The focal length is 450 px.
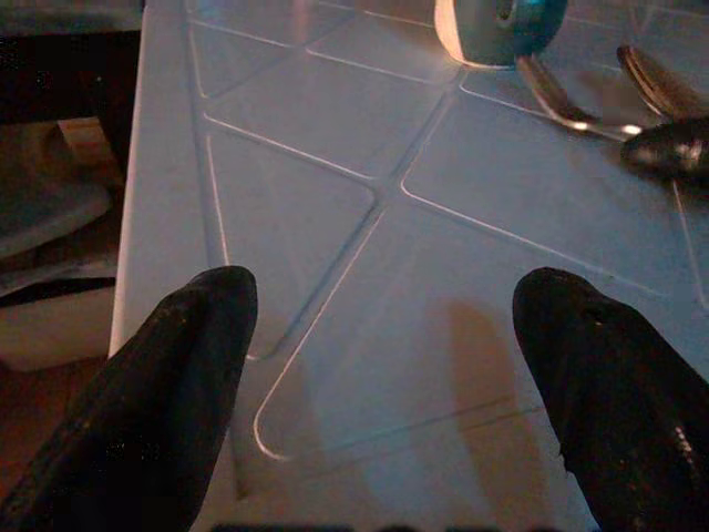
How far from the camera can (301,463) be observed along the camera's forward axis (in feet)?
0.32

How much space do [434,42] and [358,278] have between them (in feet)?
0.70

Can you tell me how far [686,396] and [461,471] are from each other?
5.1 centimetres

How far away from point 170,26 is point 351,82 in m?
0.13

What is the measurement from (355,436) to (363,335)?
0.03 m

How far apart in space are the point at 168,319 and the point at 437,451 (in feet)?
0.21

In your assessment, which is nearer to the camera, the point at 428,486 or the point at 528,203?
the point at 428,486

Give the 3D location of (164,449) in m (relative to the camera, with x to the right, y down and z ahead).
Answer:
(-0.027, 0.026, 0.063)

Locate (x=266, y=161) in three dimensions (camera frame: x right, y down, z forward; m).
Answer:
(-0.035, -0.040, 0.174)

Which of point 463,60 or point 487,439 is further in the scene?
point 463,60

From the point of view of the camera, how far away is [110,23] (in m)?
0.32

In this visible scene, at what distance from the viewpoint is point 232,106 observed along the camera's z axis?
205 millimetres

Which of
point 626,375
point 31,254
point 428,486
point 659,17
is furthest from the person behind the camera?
point 31,254

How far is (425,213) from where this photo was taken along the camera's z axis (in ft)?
0.53

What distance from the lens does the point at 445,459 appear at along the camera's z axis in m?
0.10

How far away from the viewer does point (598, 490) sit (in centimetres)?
7.0

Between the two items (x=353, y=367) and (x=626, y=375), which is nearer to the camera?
(x=626, y=375)

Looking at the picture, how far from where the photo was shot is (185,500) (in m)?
0.07

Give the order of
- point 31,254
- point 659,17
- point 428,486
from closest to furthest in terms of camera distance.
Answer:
point 428,486 < point 659,17 < point 31,254

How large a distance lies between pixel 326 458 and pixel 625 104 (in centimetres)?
23.2

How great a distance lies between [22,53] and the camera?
33.1cm

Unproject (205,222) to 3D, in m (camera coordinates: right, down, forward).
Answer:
(-0.050, -0.014, 0.147)

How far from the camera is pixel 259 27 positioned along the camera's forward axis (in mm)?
283
